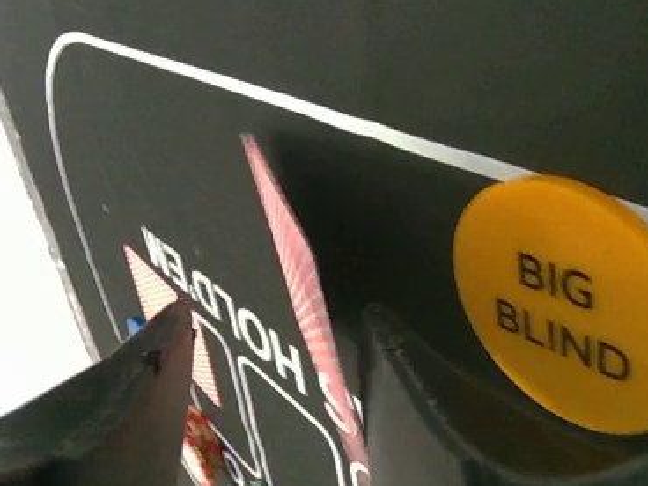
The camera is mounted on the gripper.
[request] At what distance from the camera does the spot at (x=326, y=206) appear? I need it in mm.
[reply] Looks like 182 millimetres.
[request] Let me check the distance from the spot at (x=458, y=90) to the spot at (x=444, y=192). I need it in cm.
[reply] Somewhere around 2.3 centimetres.
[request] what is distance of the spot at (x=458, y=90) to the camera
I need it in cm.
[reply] Close to 12.6 centimetres.
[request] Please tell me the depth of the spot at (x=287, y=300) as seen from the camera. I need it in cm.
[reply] 22.8 centimetres or so.
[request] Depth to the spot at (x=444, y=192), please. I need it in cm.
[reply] Approximately 14.0 centimetres.
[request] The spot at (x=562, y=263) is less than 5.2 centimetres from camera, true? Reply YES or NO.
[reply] NO
